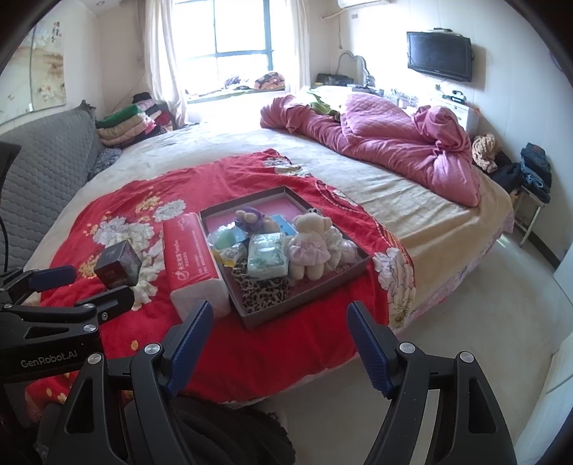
(1) Looking at this photo, would you say pixel (135, 192) is nearer to the camera than pixel (94, 245)?
Solution: no
(2) Assess if pixel (237, 385) is at a larger distance from the camera than pixel (406, 366).
Solution: yes
(3) Along the viewing direction, how far away is pixel (227, 85)? Use cm.
Solution: about 272.6cm
(4) Tell me the distance between pixel (406, 366) and pixel (237, 385). Use cm.
Solution: about 26.7cm
(5) Where along the depth axis is pixel (345, 324), counting from the camera? Use cm.
Solution: about 30.2cm
